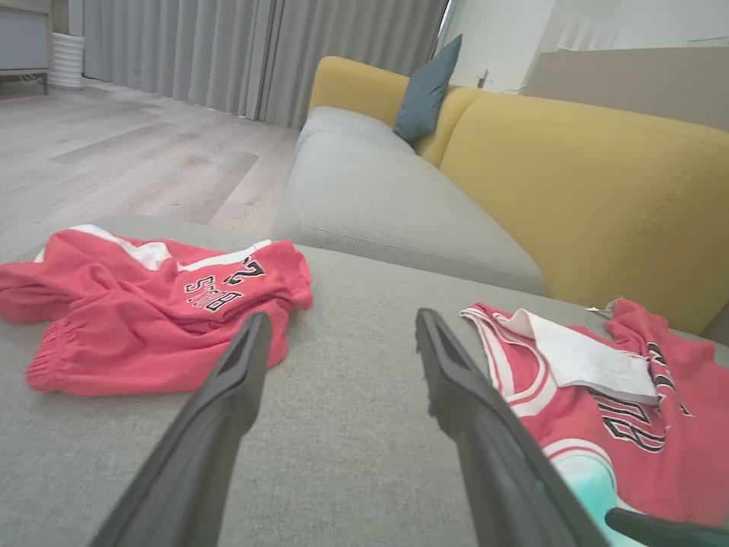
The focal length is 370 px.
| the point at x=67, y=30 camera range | 101.3 in |
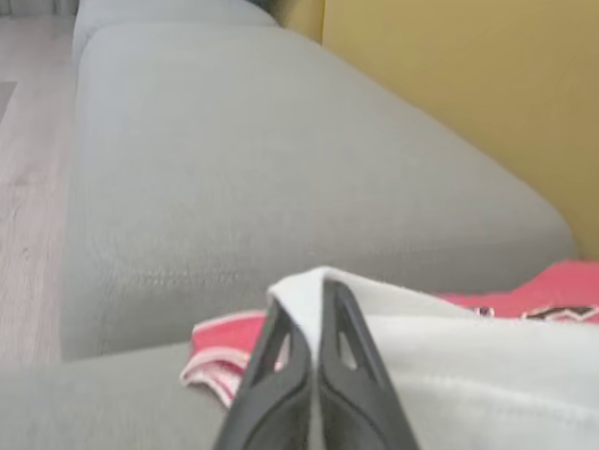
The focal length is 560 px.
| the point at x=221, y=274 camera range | 19.8 in |
